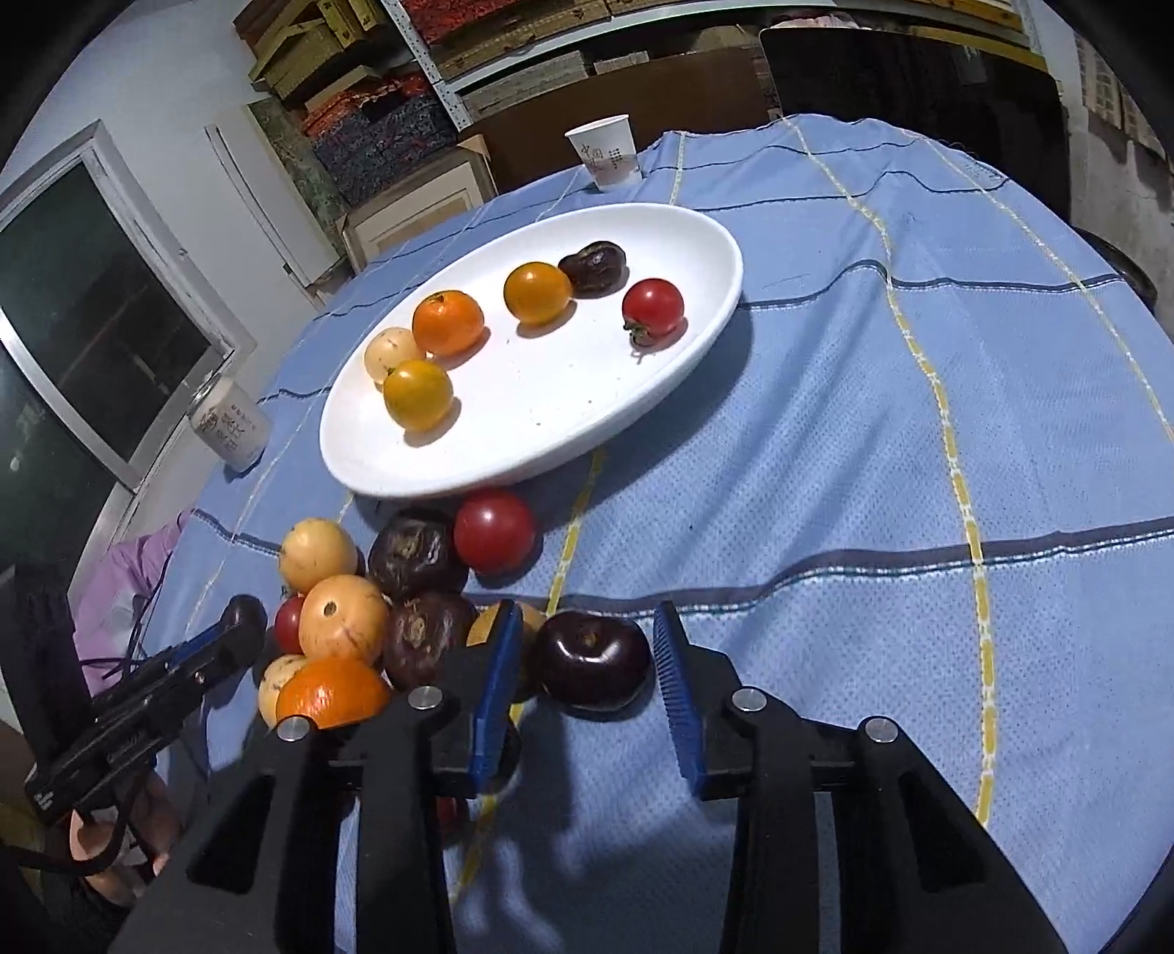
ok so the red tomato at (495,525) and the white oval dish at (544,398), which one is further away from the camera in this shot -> The white oval dish
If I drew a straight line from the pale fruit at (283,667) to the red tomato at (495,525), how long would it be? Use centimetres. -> ~11.3 centimetres
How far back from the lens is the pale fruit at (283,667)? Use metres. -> ~0.147 metres
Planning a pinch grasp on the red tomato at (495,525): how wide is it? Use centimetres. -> ~3.0 centimetres
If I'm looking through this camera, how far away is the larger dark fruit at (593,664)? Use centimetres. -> ~11.5 centimetres
